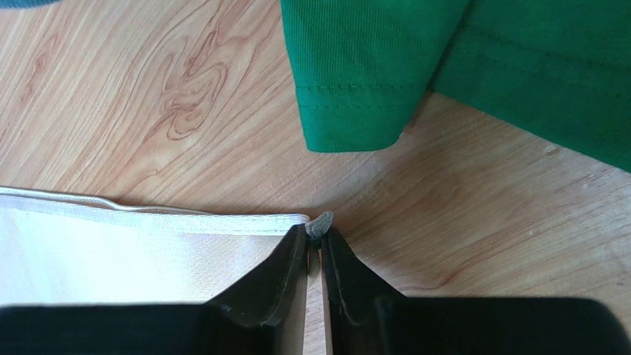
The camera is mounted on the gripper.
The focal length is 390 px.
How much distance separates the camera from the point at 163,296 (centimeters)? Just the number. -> 20.1
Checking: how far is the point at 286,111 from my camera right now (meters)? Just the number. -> 0.151
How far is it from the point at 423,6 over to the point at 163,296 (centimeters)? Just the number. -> 17.9
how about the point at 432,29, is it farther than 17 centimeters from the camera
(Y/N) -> N
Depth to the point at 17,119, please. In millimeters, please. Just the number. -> 235
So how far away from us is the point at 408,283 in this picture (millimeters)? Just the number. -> 140
